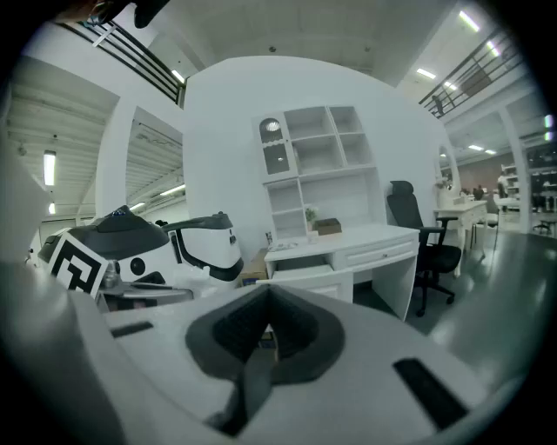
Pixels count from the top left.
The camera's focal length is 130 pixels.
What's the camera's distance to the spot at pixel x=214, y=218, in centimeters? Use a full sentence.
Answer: The range from the camera to the spot at pixel x=214, y=218 is 89.0 centimeters.
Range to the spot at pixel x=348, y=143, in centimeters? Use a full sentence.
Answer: The spot at pixel x=348, y=143 lies at roughly 109.1 centimeters from the camera.
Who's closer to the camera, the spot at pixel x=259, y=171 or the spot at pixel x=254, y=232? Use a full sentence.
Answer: In the comparison between the spot at pixel x=259, y=171 and the spot at pixel x=254, y=232, the closer to the camera is the spot at pixel x=259, y=171.
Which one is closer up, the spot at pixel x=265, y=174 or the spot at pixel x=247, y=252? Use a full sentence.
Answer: Of the spot at pixel x=265, y=174 and the spot at pixel x=247, y=252, the camera is closer to the spot at pixel x=265, y=174.
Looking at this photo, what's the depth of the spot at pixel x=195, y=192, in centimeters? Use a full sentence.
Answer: From the viewpoint of this photo, the spot at pixel x=195, y=192 is 136.2 centimeters away.
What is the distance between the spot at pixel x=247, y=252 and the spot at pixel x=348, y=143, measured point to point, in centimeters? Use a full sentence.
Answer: Measured in 3D, the distance from the spot at pixel x=247, y=252 to the spot at pixel x=348, y=143 is 151.4 centimeters.
